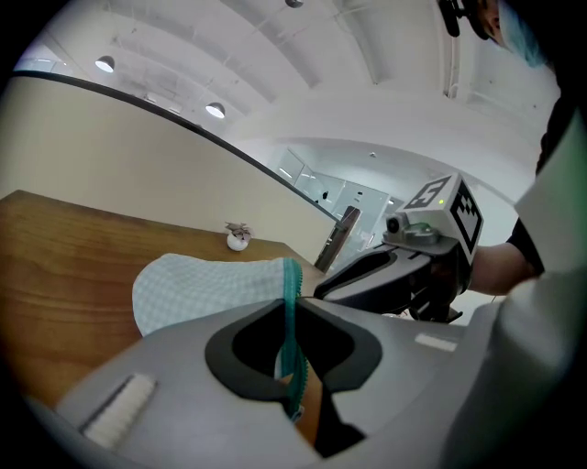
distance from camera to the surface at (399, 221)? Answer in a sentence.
Measured from the camera, the surface at (399, 221) is 131 mm away.

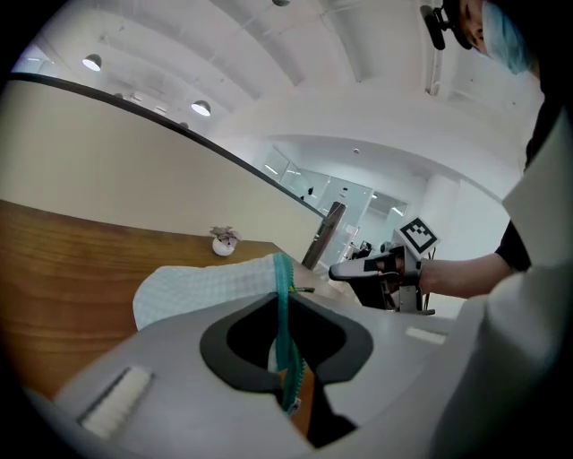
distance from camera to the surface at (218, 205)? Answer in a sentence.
Measured from the camera, the surface at (218, 205) is 402 mm away.

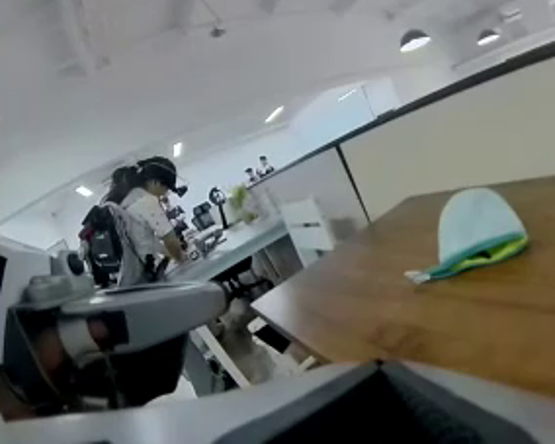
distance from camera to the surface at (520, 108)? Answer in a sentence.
Measured from the camera, the surface at (520, 108) is 462 mm away.

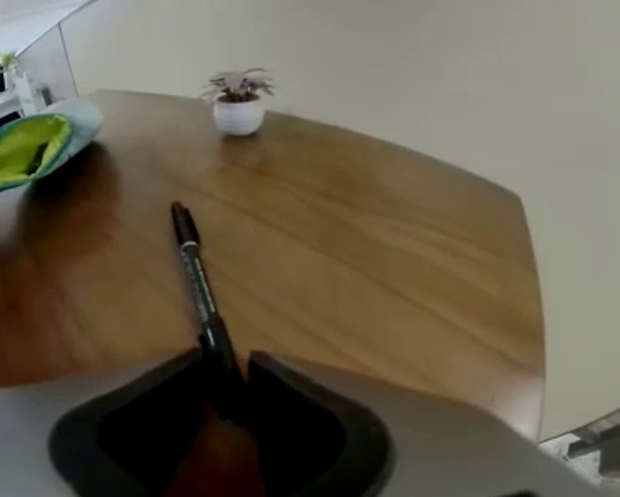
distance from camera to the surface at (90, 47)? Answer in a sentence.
Measured from the camera, the surface at (90, 47) is 405 mm away.

